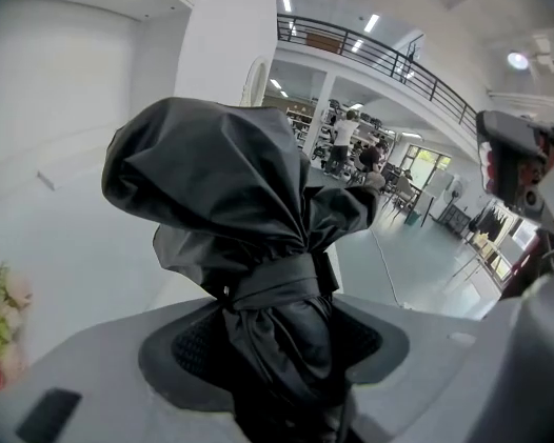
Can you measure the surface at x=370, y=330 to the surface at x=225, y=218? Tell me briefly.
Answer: My estimate is 9 cm.
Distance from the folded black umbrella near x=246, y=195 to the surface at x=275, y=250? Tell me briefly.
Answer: Looks like 4 cm.
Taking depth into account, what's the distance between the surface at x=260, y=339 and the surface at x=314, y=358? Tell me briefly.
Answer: Somewhere around 3 cm.
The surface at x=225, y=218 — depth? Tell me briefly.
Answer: It's 8 cm away.
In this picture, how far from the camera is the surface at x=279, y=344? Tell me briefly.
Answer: 8 cm or so.
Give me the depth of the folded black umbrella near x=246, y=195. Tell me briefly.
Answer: Maybe 8 cm.
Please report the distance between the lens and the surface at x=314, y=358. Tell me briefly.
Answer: Somewhere near 7 cm.
